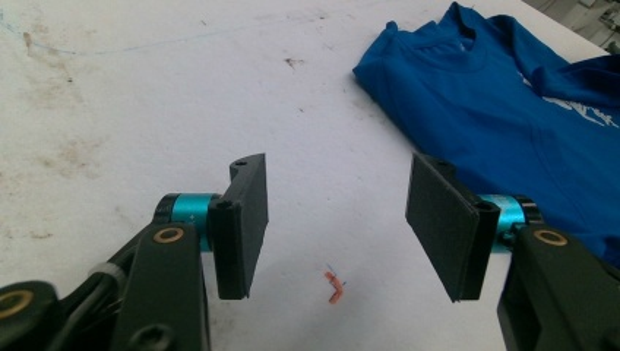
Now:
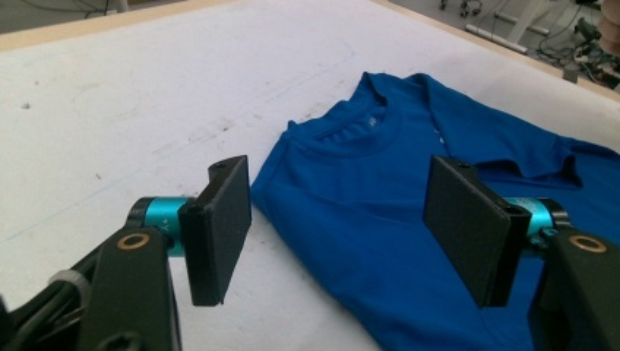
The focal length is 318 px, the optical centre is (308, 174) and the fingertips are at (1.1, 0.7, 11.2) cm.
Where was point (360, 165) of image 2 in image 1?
[454, 79]
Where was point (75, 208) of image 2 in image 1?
[184, 42]
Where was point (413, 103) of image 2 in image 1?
[496, 44]
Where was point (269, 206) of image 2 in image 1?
[387, 78]
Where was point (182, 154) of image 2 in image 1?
[283, 26]
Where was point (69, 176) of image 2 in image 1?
[176, 14]
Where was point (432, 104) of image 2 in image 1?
[516, 47]
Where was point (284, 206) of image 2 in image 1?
[402, 81]
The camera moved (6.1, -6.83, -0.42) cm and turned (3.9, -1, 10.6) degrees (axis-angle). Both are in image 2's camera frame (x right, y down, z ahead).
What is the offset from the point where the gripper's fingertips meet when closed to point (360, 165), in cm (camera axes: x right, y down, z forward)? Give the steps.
Match in image 1: (454, 79)
Lens distortion: small
Corrected for the turn = (454, 79) rotated by (-3.9, 1, -10.6) degrees = (440, 76)
Shift in y = 76 - 165 = -89 px
Pixels from centre = 76 - 174 = -98 px
Depth = (focal length × move down - pixels from centre × move ahead) / shift = (318 × (-6.83) - (-98) × (-0.42)) / (-89) = (-2171.94 - 41.16) / (-89) = -2213.1 / (-89) = 24.9 cm
Right of the camera = (x - centre x) × depth / focal length = (360 - 308) × 24.9 / 318 = 4.1 cm
Down from the camera = (y - centre y) × depth / focal length = (165 - 174) × 24.9 / 318 = -0.7 cm
Offset = (right, down, depth) - fingertips = (4.1, -0.7, 24.9) - (1.1, 0.7, 11.2) = (3.0, -1.4, 13.7) cm
Between the fingers? no
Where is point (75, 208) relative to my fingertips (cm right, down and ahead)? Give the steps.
Match in image 1: (184, 42)
Lens distortion: small
Corrected for the turn = (184, 42) rotated by (-3.9, 1, -10.6) degrees = (174, 91)
Shift in y = 91 - 208 = -117 px
Pixels from centre = 91 - 174 = -83 px
Depth = (focal length × move down - pixels from centre × move ahead) / shift = (318 × (-6.83) - (-83) × (-0.42)) / (-117) = (-2171.94 - 34.86) / (-117) = -2206.8 / (-117) = 18.9 cm
Right of the camera ≈ -14.1 cm
Down from the camera ≈ 2.0 cm
Offset = (right, down, depth) - fingertips = (-14.1, 2.0, 18.9) - (1.1, 0.7, 11.2) = (-15.2, 1.3, 7.7) cm
Between the fingers? no
